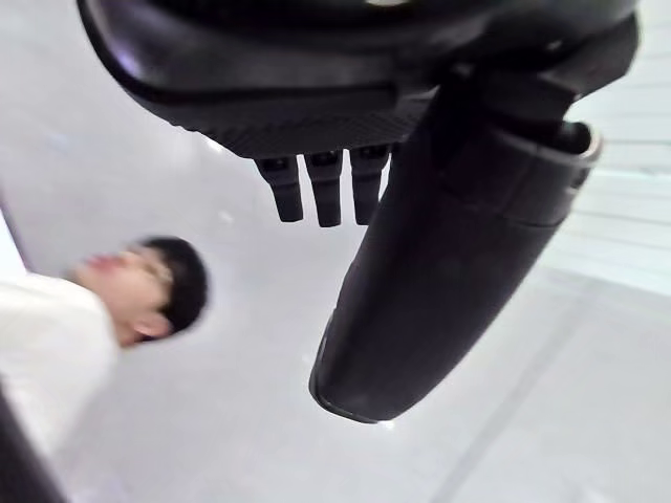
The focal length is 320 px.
- What's the distance from my viewpoint to pixel column 268, row 139? Use meters. Tell me briefly.
- The depth of pixel column 268, row 139 is 0.066 m.
- Pixel column 653, row 261 closer than pixel column 412, row 358?
- No.
- For this photo, is pixel column 442, row 27 or pixel column 634, row 220 closer to the camera? Answer in a sentence.
- Between pixel column 442, row 27 and pixel column 634, row 220, the one more in the foreground is pixel column 442, row 27.
- Between pixel column 432, row 132 and pixel column 363, row 344, which is nearer the lens? Answer in a sentence.
- Between pixel column 432, row 132 and pixel column 363, row 344, the nearer to the camera turns out to be pixel column 432, row 132.
